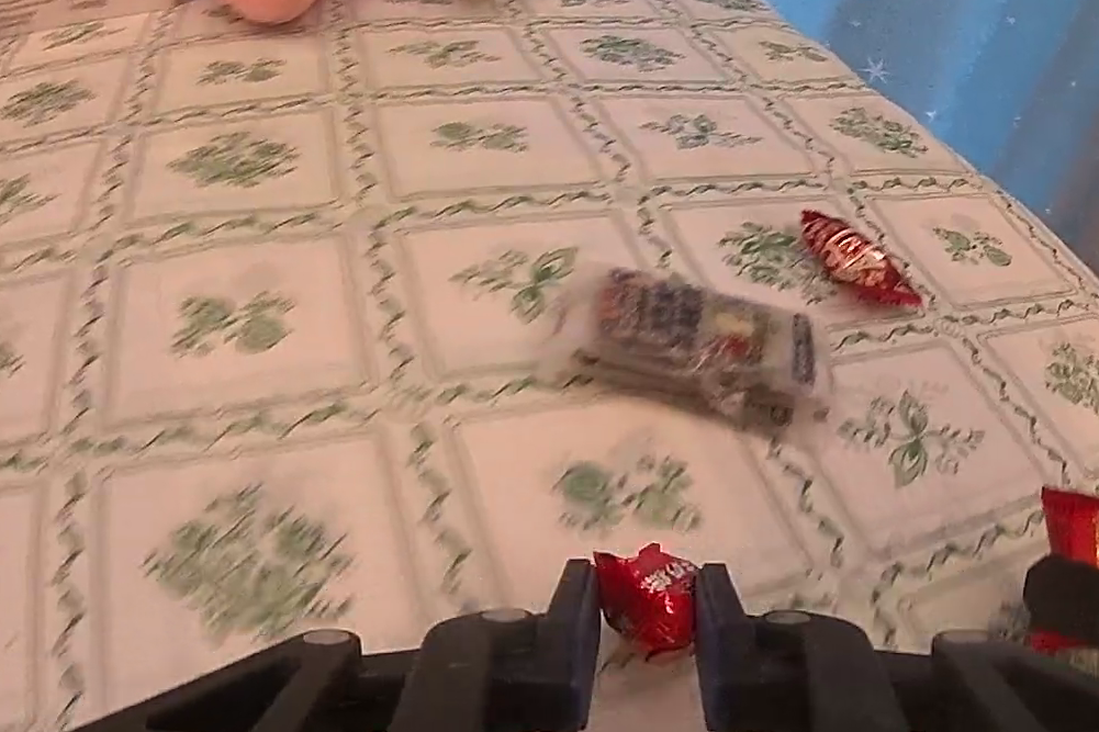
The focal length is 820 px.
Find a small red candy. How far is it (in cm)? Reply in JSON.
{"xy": [845, 254], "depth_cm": 29.9}
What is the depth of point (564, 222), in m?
0.296
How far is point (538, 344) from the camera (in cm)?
25.0
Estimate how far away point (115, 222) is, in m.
0.246
